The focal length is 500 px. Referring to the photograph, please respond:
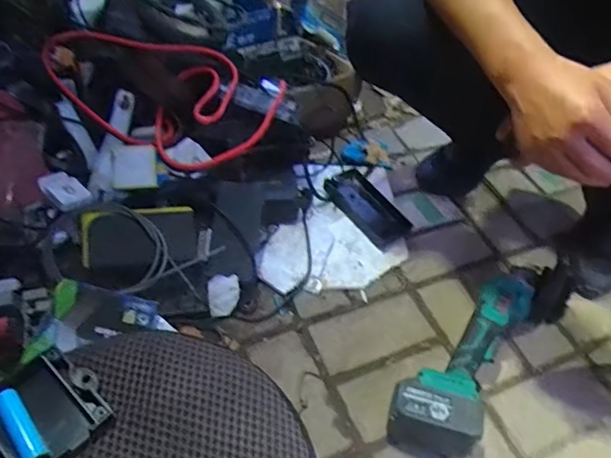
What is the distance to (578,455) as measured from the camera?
691 mm

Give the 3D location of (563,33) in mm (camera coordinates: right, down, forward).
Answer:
(364, -277, 711)

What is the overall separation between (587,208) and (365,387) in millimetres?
561

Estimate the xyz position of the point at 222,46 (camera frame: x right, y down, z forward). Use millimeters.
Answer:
(-167, -370, 1017)

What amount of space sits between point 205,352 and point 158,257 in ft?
0.97

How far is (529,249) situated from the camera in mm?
903

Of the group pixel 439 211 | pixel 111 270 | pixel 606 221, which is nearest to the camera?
pixel 111 270

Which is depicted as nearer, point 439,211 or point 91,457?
point 91,457

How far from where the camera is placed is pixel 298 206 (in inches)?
35.66

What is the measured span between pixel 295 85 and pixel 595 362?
0.75m

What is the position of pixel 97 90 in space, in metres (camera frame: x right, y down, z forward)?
(-0.341, -0.228, 0.826)

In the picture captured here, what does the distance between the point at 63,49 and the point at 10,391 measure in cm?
72.4

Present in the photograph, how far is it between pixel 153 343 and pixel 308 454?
0.18 metres

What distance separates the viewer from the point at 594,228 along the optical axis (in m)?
0.86

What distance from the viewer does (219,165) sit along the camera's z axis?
2.581ft

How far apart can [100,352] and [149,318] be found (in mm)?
204

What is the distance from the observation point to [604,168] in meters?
0.51

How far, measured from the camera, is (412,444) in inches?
26.21

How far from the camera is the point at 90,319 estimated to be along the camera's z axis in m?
0.64

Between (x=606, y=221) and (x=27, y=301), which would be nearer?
(x=27, y=301)

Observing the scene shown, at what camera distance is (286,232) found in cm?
87.5

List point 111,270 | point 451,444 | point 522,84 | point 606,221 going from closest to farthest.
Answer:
point 522,84 < point 451,444 < point 111,270 < point 606,221
